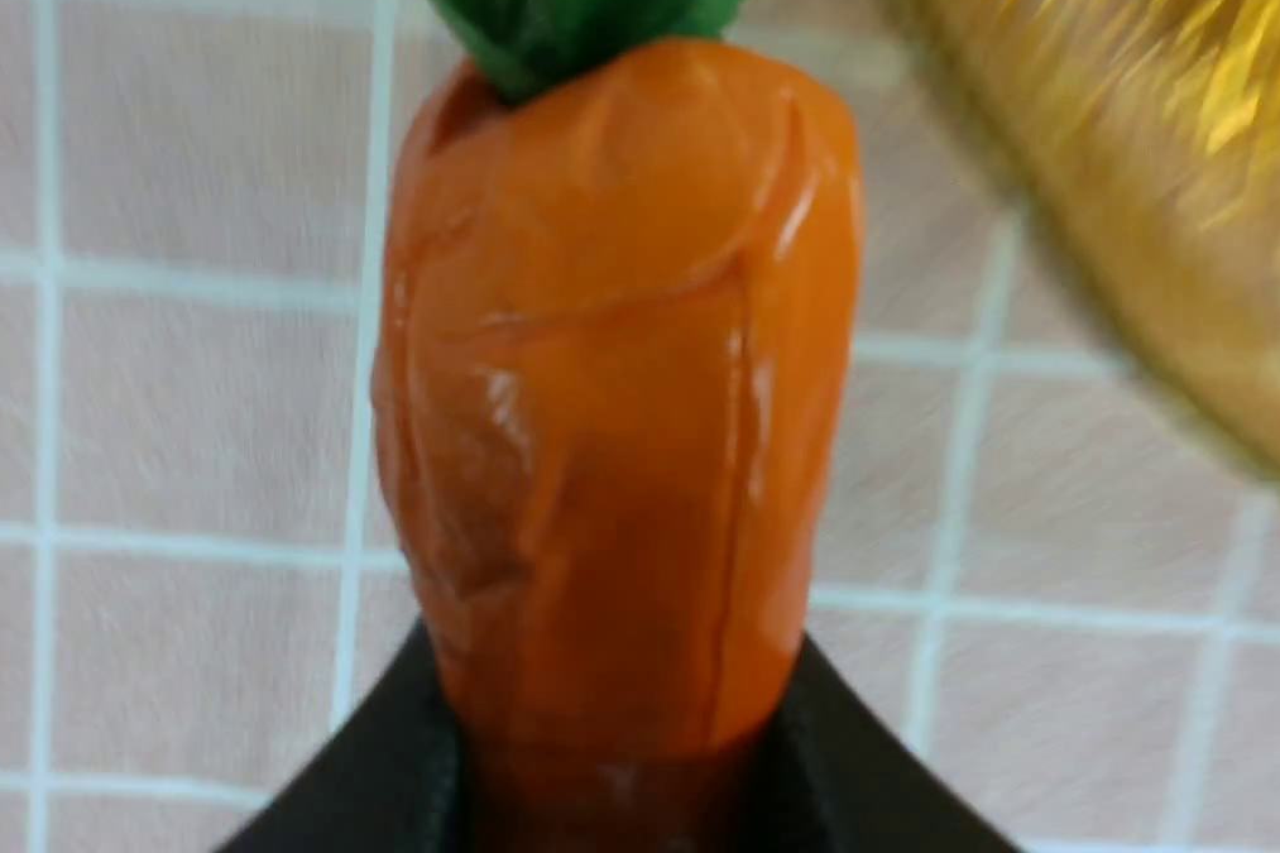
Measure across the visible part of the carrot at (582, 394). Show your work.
Actual span ≈ 3.3 cm
Edge pixels: (374, 380), (836, 413)
Span in pixels = √((836 - 374)² + (413 - 380)²) = 463 px
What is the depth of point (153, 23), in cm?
14.2
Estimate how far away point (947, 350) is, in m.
0.157
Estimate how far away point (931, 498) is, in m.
0.163
